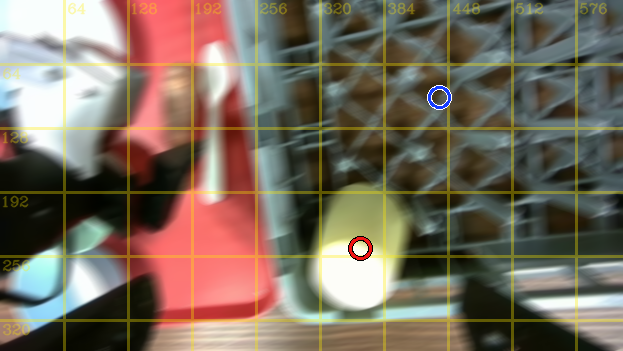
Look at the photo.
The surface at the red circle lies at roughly 205 millimeters from the camera.
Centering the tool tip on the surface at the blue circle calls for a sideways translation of 114 millimeters right.
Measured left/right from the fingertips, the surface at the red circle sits 33 millimeters right.
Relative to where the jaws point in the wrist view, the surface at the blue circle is 17 millimeters up.
